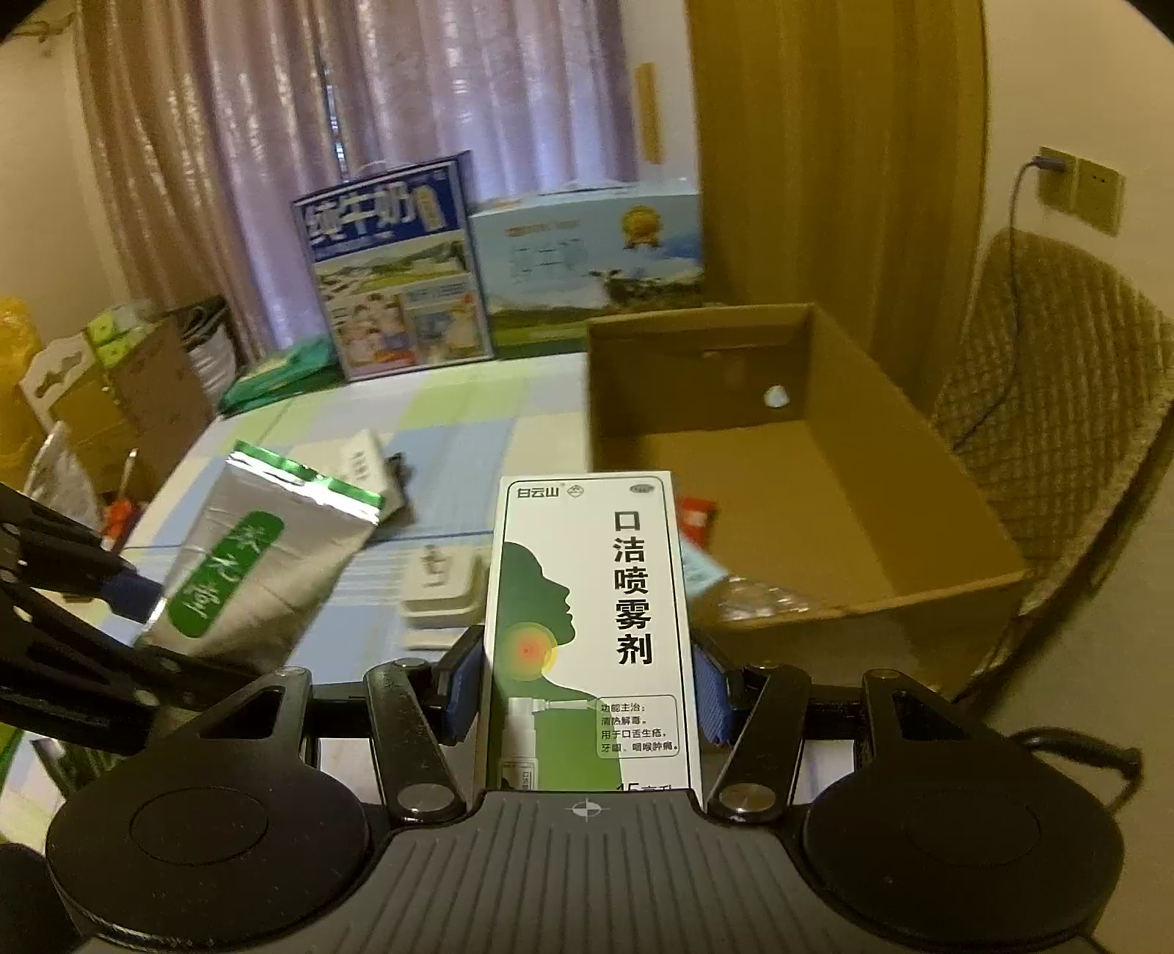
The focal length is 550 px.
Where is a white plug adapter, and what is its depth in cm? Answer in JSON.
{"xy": [441, 595], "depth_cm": 38.1}
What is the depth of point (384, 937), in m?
0.035
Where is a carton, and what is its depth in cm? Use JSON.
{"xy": [793, 470], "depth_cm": 47.5}
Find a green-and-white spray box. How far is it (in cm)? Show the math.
Position in the image: (591, 632)
Endpoints: (484, 640), (688, 633)
Span in the image = sqrt((688 - 484)**2 + (640 - 633)**2) = 204 px
Physical span ~ 5.1 cm
Depth = focal length * physical span / span in the image = 550 * 5.1 / 204 = 13.8 cm
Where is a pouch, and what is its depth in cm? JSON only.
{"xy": [257, 558], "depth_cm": 17.6}
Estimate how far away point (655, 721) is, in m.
0.118
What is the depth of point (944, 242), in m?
0.692
